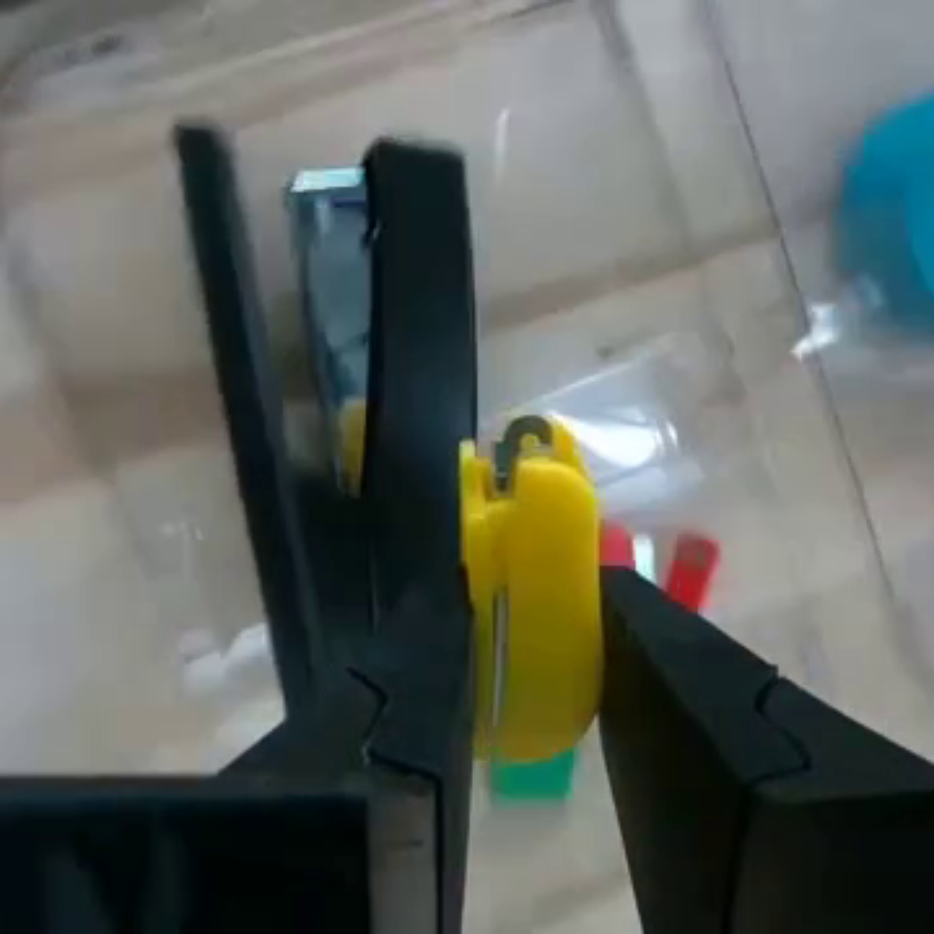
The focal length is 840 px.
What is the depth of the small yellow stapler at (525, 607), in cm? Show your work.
Physical span ≈ 1.4 cm
Edges: (473, 607), (600, 607)
Apparent span = 600 - 473 = 127 px
Distance = focal length · physical span / apparent span = 840 · 1.4 / 127 = 9.3 cm
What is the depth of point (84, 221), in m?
0.175
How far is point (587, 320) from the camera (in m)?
0.199
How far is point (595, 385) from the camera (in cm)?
20.1
